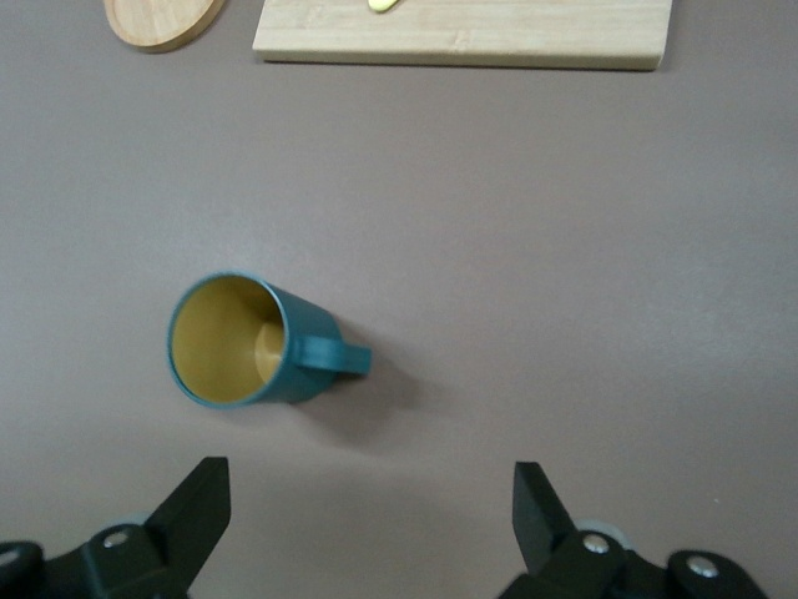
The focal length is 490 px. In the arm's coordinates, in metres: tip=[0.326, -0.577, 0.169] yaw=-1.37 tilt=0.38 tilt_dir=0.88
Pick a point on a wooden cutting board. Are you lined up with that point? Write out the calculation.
Wooden cutting board: at (555, 34)
Going straight down, the gripper lands at: (452, 445)
Offset right in the image ≈ 0.090 m
Offset up in the image ≈ 0.291 m
Image right, in the arm's axes = (cos(yaw), sin(yaw)) = (cos(-1.37), sin(-1.37)) = (0.199, -0.980)
Image up, in the arm's axes = (-sin(yaw), cos(yaw)) = (0.980, 0.199)
Move = offset right × image right + offset up × image up = 0.090 × (0.199, -0.980) + 0.291 × (0.980, 0.199) = (0.303, -0.030) m
New position = tip + move = (0.326, -0.577) + (0.303, -0.030) = (0.629, -0.607) m
Length of the move = √(0.303² + (-0.030)²) = 0.304 m
Lined up (within 0.02 m)? 0.304 ≥ 0.02, so no
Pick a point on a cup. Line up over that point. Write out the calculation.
Cup: at (247, 342)
Going straight down, the gripper lands at: (452, 445)
Offset right in the image ≈ -0.147 m
Offset up in the image ≈ 0.075 m
Image right, in the arm's axes = (cos(yaw), sin(yaw)) = (cos(-1.37), sin(-1.37)) = (0.199, -0.980)
Image up, in the arm's axes = (-sin(yaw), cos(yaw)) = (0.980, 0.199)
Move = offset right × image right + offset up × image up = -0.147 × (0.199, -0.980) + 0.075 × (0.980, 0.199) = (0.044, 0.159) m
New position = tip + move = (0.326, -0.577) + (0.044, 0.159) = (0.370, -0.418) m
Length of the move = √(0.044² + 0.159²) = 0.165 m
Already lined up (within 0.02 m)? 0.165 ≥ 0.02, so no
